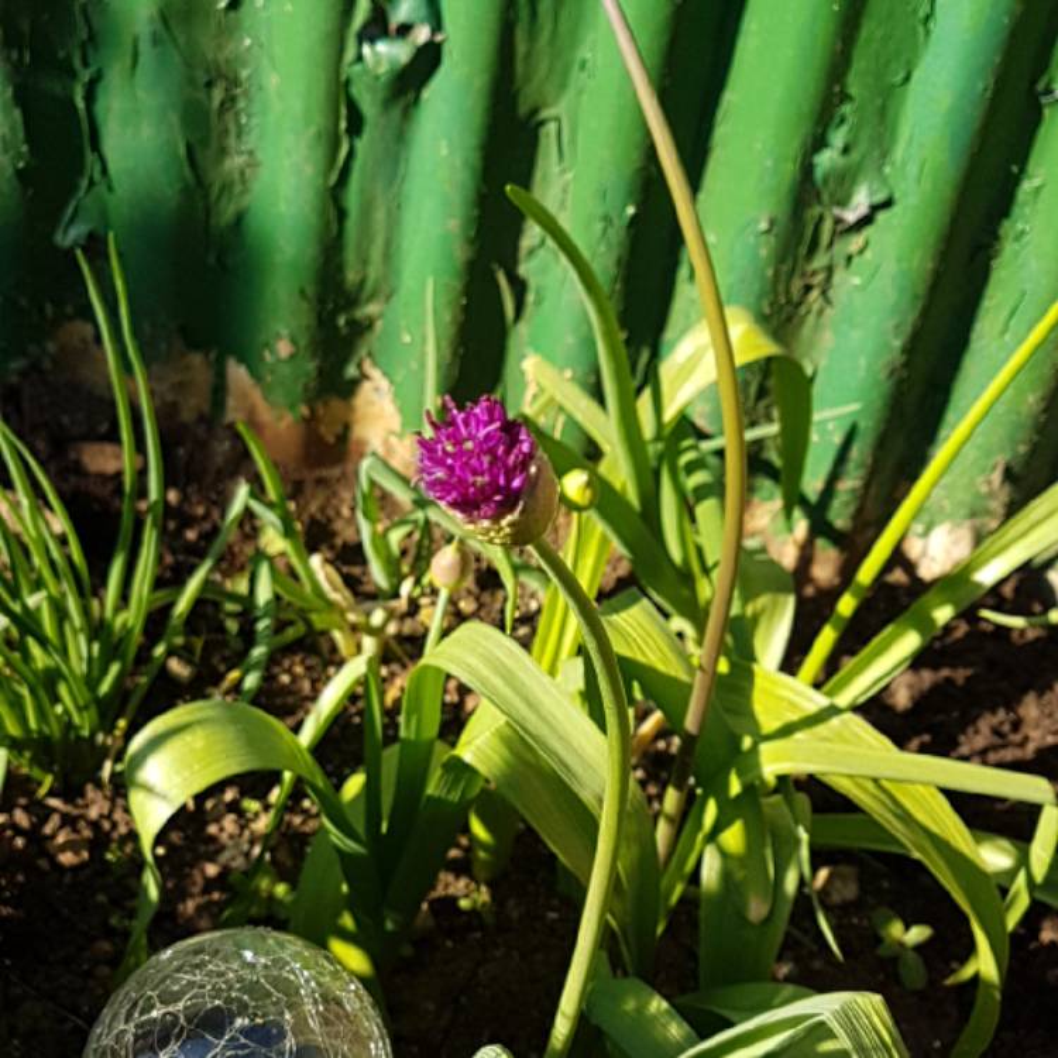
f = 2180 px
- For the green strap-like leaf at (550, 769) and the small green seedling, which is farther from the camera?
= small green seedling
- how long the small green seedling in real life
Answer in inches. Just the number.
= 1.3
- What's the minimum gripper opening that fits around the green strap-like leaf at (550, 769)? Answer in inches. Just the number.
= 1.3
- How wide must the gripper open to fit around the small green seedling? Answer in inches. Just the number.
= 0.8
